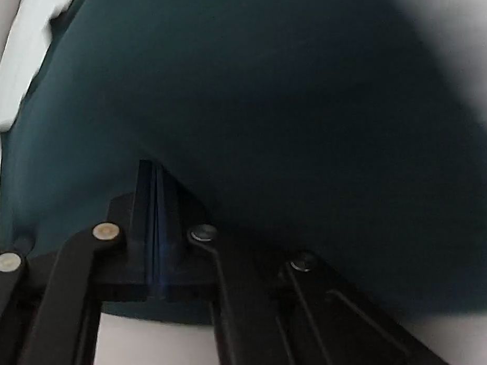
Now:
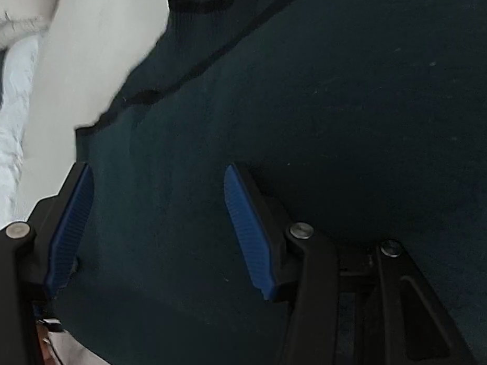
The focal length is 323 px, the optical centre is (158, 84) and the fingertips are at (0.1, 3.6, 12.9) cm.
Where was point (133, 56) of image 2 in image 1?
[36, 67]
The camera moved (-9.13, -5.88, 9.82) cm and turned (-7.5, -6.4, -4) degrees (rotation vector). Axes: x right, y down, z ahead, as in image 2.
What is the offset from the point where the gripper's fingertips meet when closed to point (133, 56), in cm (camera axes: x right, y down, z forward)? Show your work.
Same point in image 1: (36, 67)
Lens distortion: too large to triangulate
Depth by eye: about 37.3 cm
Right of the camera = (x - centre x) * depth / focal length = (133 - 158) * 37.3 / 323 = -2.9 cm
Down from the camera = (y - centre y) * depth / focal length = (56 - 84) * 37.3 / 323 = -3.2 cm
From the fingertips = (right, down, depth) - fingertips = (-2.9, -3.2, 37.3) - (0.1, 3.6, 12.9) = (-3.0, -6.8, 24.4) cm
Between the fingers? no
